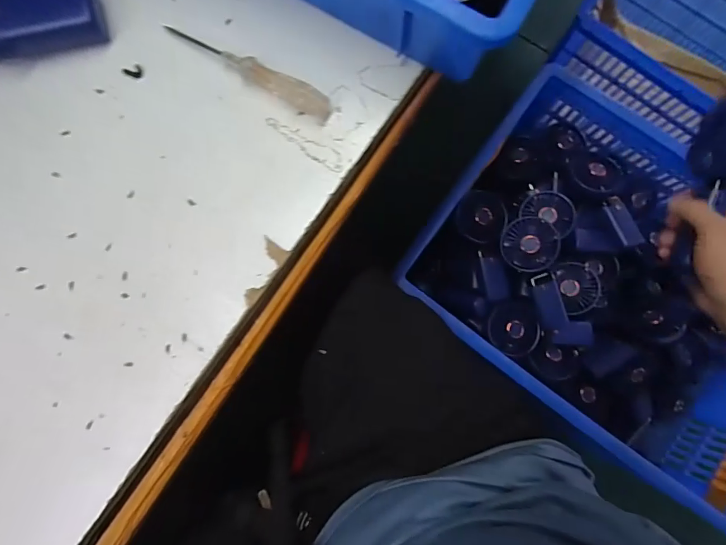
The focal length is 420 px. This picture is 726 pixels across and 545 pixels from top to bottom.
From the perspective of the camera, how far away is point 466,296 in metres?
0.72

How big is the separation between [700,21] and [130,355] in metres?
1.51

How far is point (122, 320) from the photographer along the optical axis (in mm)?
304

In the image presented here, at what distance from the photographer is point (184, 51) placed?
0.33 m

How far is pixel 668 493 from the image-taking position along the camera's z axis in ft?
2.10

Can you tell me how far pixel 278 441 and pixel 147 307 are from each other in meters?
0.22

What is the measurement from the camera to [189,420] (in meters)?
0.32

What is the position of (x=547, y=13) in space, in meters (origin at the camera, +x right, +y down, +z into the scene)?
(0.591, -0.828, 1.337)

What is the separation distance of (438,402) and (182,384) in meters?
0.27

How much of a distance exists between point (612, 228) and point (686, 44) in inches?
34.55

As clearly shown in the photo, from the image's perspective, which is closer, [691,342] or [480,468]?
[480,468]

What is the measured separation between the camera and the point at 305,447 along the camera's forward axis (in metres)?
0.44

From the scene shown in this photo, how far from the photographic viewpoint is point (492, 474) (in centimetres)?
38.4

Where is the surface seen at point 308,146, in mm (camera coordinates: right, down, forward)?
(-42, -96, 320)

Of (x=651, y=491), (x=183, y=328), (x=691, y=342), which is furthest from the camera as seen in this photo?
(x=691, y=342)

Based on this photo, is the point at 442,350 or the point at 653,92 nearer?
the point at 442,350

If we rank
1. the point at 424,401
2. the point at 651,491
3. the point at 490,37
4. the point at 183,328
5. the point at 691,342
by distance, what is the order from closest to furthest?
the point at 490,37 < the point at 183,328 < the point at 424,401 < the point at 651,491 < the point at 691,342

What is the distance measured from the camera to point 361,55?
329 mm

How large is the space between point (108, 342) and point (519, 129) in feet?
2.43

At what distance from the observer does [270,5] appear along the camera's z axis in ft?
1.11

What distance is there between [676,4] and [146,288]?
57.48 inches

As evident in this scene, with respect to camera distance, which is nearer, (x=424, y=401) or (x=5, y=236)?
(x=5, y=236)

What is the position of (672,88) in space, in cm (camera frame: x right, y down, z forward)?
(55.4, -33.0, 75.0)
